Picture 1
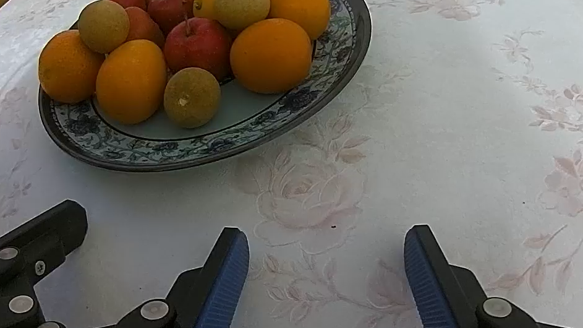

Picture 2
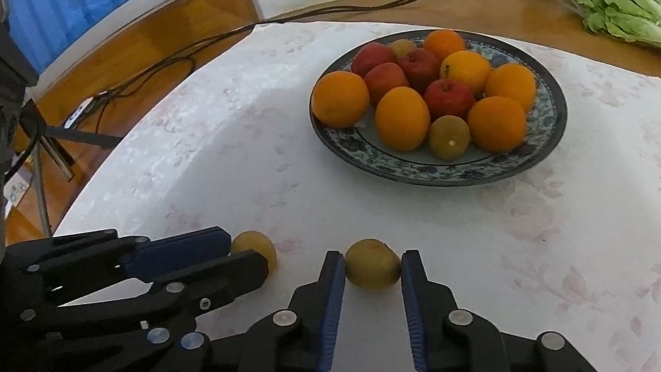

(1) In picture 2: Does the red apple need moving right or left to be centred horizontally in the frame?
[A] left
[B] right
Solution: A
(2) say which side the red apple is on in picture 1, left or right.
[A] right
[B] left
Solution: B
